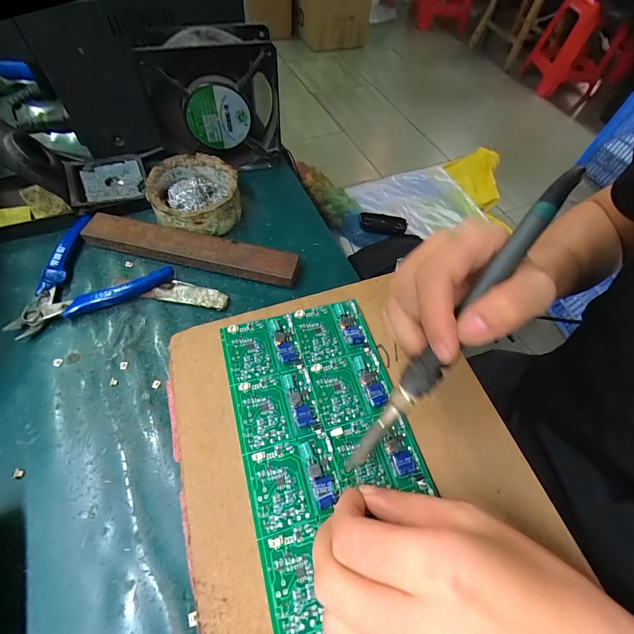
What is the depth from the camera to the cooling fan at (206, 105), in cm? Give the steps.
Edge pixels: (135, 66), (277, 66)
Real size across the line of sight ≈ 14.2 cm
Apparent size = 277 - 135 = 142 px
Focal length ≈ 330 px
Distance = focal length * real size / apparent size = 330 * 14.2 / 142 = 33.0 cm
